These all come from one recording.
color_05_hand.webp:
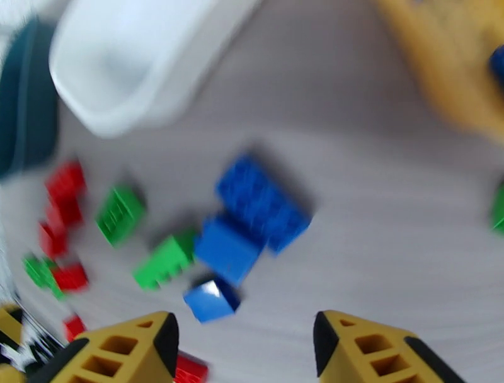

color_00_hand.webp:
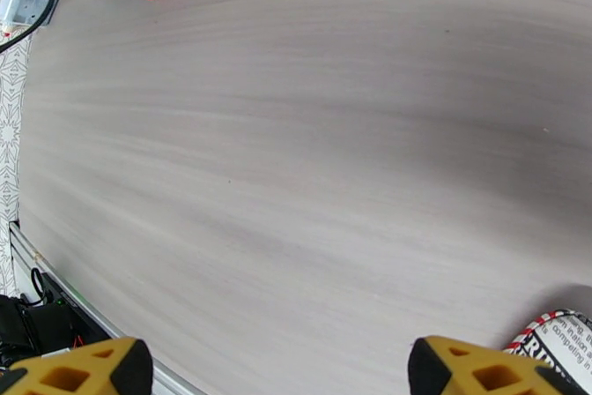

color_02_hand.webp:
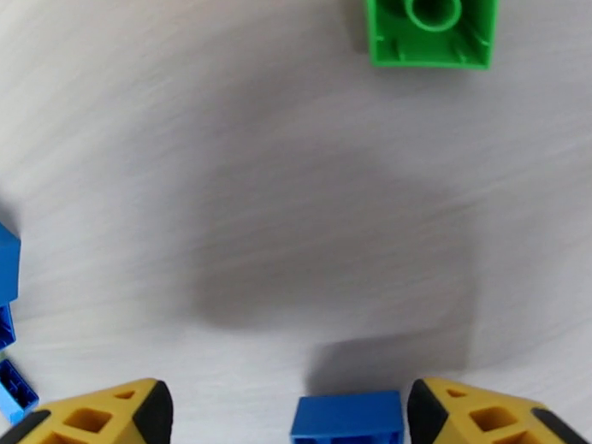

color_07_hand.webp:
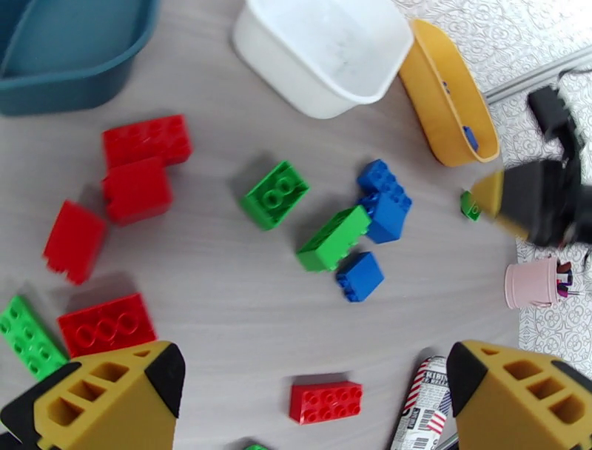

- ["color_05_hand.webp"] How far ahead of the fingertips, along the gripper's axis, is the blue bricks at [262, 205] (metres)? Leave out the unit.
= 0.090
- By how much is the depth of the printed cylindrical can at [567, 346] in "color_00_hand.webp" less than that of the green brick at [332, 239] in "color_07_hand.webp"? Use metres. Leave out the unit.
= 0.140
